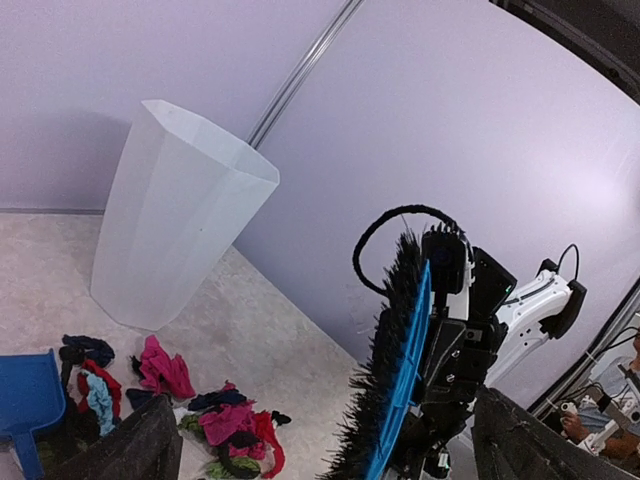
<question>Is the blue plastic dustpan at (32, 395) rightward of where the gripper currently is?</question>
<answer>No.</answer>
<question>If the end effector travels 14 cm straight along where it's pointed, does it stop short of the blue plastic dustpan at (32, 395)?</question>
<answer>No.</answer>
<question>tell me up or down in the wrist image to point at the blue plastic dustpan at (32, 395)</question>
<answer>Down in the wrist-cam view.</answer>
